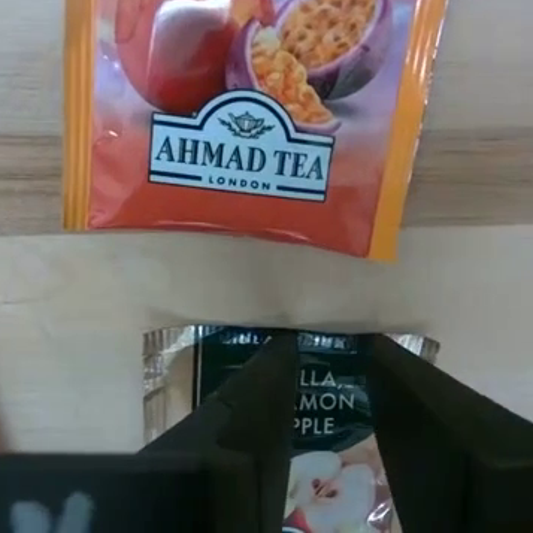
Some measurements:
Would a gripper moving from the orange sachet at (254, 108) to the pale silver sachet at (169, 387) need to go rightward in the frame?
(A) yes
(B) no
B
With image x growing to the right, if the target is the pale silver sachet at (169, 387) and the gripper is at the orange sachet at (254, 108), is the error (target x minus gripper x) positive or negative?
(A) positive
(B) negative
B
